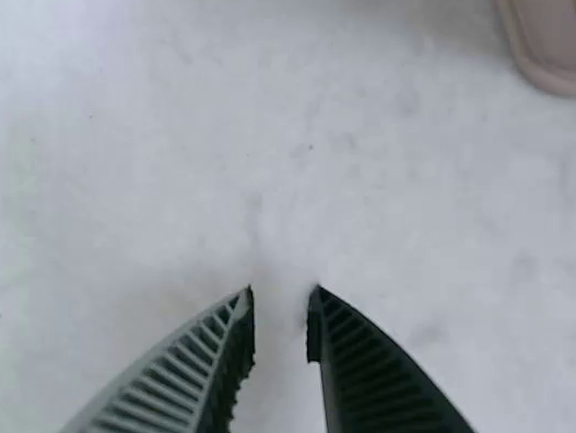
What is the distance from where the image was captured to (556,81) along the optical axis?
15.0cm

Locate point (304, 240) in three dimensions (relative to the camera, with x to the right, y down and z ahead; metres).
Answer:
(0.005, 0.008, 0.163)

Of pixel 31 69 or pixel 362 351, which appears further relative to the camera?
pixel 31 69

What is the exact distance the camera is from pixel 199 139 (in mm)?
168

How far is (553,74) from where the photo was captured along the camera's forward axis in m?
0.150

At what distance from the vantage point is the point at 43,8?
0.176 metres

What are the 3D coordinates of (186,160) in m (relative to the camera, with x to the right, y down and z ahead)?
(-0.035, -0.019, 0.168)

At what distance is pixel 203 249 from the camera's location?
0.545ft

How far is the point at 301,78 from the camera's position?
6.46 inches

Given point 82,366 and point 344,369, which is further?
point 82,366

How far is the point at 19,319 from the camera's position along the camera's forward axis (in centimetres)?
17.4

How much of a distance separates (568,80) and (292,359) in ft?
0.390

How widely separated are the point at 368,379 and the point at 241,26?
120mm

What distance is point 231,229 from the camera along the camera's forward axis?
165mm

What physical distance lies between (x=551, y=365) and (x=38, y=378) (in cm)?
16.7

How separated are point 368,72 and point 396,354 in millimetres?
92

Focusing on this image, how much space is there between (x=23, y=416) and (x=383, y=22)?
181 mm

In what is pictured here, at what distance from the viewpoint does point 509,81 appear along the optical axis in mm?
156

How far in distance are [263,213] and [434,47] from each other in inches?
2.99

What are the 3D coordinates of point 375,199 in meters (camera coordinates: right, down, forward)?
(0.028, -0.005, 0.161)
